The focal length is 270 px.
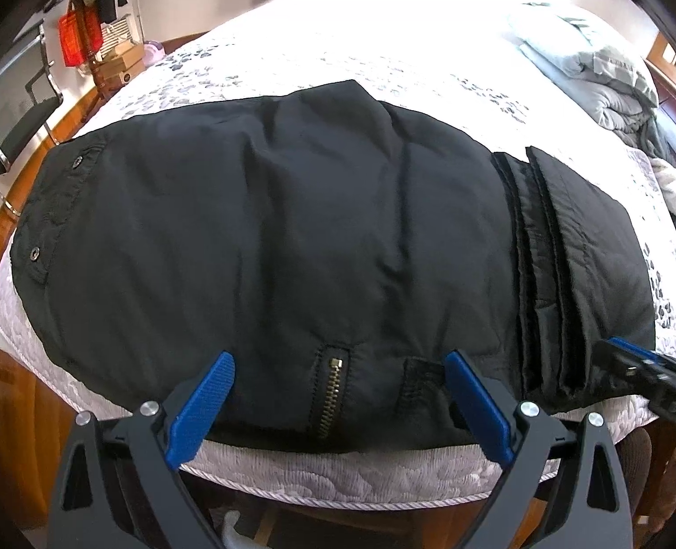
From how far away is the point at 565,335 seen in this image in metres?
0.118

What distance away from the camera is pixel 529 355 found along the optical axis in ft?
0.416

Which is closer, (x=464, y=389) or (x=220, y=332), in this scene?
(x=464, y=389)

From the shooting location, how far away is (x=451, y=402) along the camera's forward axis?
0.109m

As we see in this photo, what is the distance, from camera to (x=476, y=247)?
0.459 feet

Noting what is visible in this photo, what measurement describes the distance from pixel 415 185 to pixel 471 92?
372mm

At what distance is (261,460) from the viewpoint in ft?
0.399

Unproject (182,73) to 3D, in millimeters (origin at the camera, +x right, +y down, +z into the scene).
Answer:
(-255, -331, 297)

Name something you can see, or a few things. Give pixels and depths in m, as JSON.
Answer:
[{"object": "bed", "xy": [383, 51], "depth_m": 0.394}, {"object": "brass zipper", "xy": [332, 397], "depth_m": 0.106}]

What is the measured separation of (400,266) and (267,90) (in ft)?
0.898

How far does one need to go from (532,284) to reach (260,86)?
0.345 meters

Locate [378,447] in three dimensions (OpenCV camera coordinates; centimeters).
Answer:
(1.9, 8.2, 10.9)

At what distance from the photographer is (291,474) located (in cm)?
12.1

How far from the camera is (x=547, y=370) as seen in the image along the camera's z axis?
116mm

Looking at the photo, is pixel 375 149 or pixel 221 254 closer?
pixel 221 254

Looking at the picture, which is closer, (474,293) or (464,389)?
(464,389)

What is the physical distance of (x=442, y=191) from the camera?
0.506 feet

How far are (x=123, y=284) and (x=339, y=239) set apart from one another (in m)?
0.119
